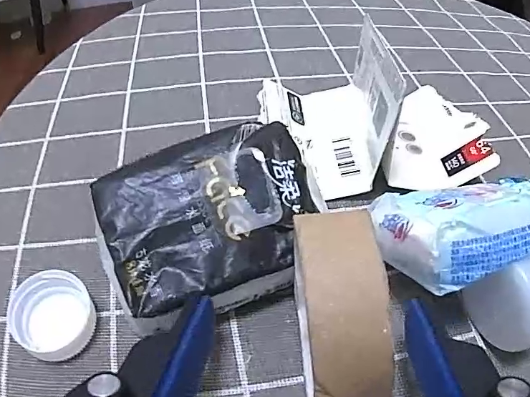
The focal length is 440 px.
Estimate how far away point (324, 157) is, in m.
0.195
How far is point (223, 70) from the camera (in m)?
0.239
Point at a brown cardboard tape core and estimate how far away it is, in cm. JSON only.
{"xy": [344, 317], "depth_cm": 10.1}
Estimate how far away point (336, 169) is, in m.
0.190
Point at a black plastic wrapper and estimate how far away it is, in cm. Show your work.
Location: (196, 217)
Edge pixels: (104, 261), (316, 185)
Size in pixels = √((316 - 104)² + (261 - 185)²) = 225 px
Real size ≈ 7.4 cm
Distance from the camera = focal length × real size / size in pixels = 440 × 7.4 / 225 = 14.5 cm
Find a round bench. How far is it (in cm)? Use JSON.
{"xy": [455, 38], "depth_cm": 30.3}
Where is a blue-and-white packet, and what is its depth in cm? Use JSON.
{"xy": [477, 227], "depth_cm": 11.7}
